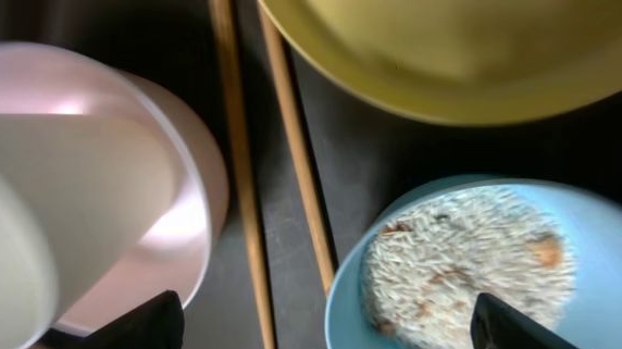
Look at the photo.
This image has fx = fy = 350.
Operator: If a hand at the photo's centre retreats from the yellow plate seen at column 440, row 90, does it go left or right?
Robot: Left.
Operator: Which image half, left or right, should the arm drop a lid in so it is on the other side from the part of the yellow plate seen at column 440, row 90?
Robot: Left.
